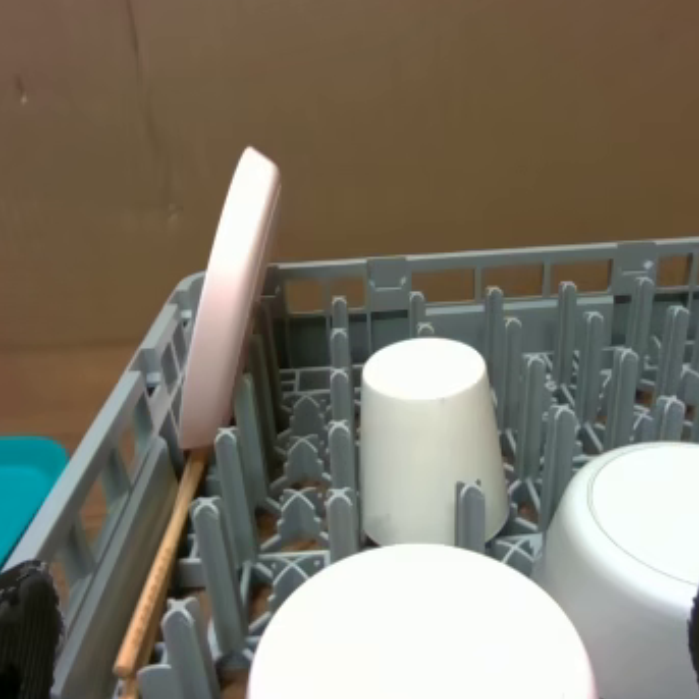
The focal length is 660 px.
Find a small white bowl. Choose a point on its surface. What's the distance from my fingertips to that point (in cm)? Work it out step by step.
Where the fingertips would meet: at (371, 598), depth ≈ 9.5 cm
Small white bowl: at (416, 636), depth ≈ 19.1 cm
Forward = object depth - fingertip depth = 19.1 - 9.5 = 9.6 cm
Right of the fingertips ≈ 1.3 cm
Down from the fingertips ≈ 4.7 cm
Total distance = √(forward² + right² + down²) = √(9.6² + 1.3² + 4.7²) = 10.8 cm
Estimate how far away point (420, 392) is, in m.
0.28
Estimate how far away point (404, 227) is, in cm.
58.8
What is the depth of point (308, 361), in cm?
52.0
